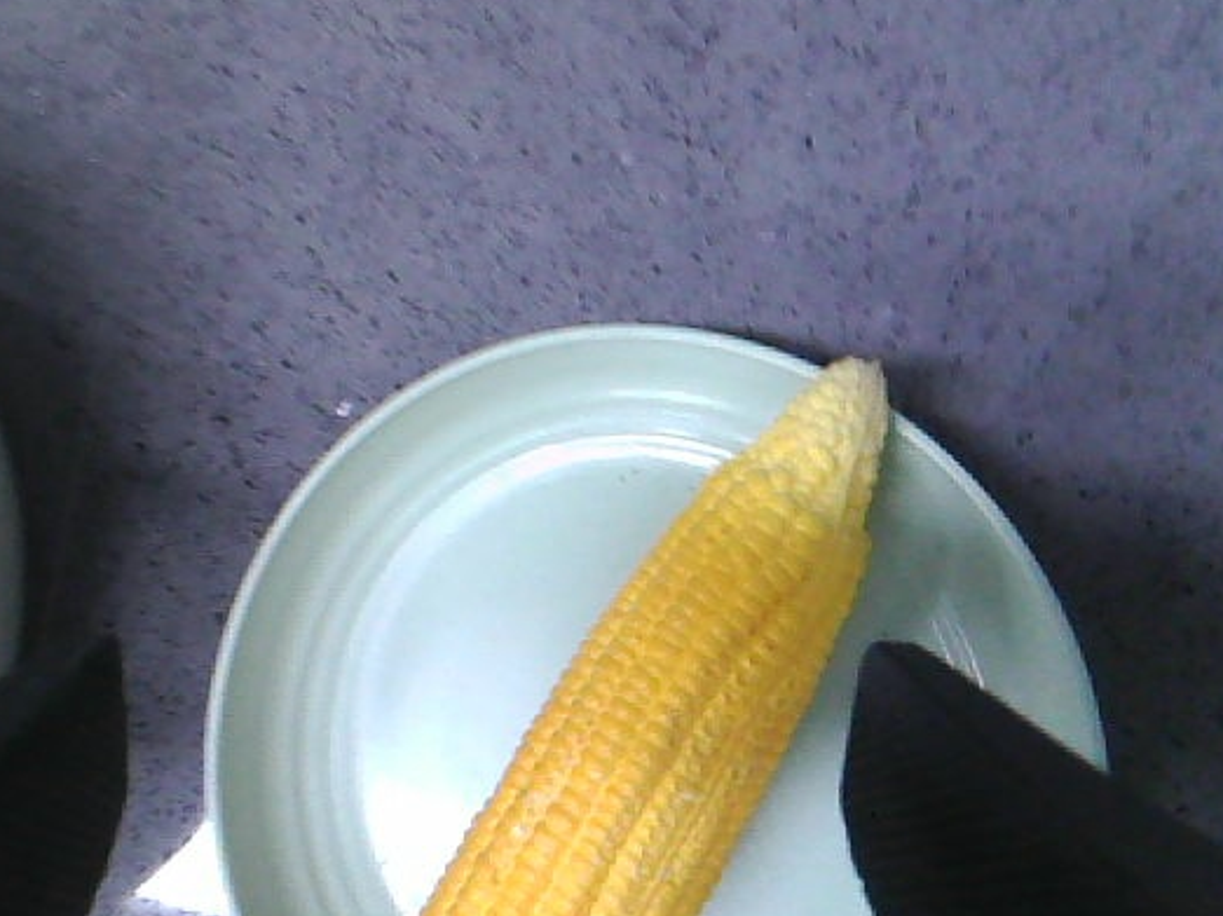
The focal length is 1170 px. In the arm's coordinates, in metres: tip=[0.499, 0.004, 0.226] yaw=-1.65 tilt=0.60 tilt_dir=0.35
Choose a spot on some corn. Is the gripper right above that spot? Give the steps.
Corn: pixel (568, 903)
Where the gripper would land: (637, 689)
Offset right in the picture ~ -0.012 m
Offset up in the picture ~ -0.037 m
Picture right, in the arm's axes = (cos(yaw), sin(yaw)) = (cos(-1.65), sin(-1.65)) = (-0.079, -0.997)
Picture up, in the arm's axes = (-sin(yaw), cos(yaw)) = (0.997, -0.079)
Move = offset right * picture right + offset up * picture up = -0.012 * (-0.079, -0.997) + (-0.037) * (0.997, -0.079) = (-0.036, 0.015) m
Target = tip + move = (0.499, 0.004) + (-0.036, 0.015) = (0.463, 0.019) m
Distance to move = sqrt((-0.036)**2 + 0.015**2) = 0.039 m
Lined up (within 0.02 m)? 0.039 >= 0.02, so no
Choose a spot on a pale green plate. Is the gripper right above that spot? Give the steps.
Pale green plate: pixel (427, 586)
Where the gripper would land: (637, 689)
Offset right in the picture ~ -0.061 m
Offset up in the picture ~ 0.021 m
Picture right, in the arm's axes = (cos(yaw), sin(yaw)) = (cos(-1.65), sin(-1.65)) = (-0.079, -0.997)
Picture up, in the arm's axes = (-sin(yaw), cos(yaw)) = (0.997, -0.079)
Move = offset right * picture right + offset up * picture up = -0.061 * (-0.079, -0.997) + 0.021 * (0.997, -0.079) = (0.026, 0.059) m
Target = tip + move = (0.499, 0.004) + (0.026, 0.059) = (0.525, 0.063) m
Distance to move = sqrt(0.026**2 + 0.059**2) = 0.064 m
Lined up (within 0.02 m)? 0.064 >= 0.02, so no
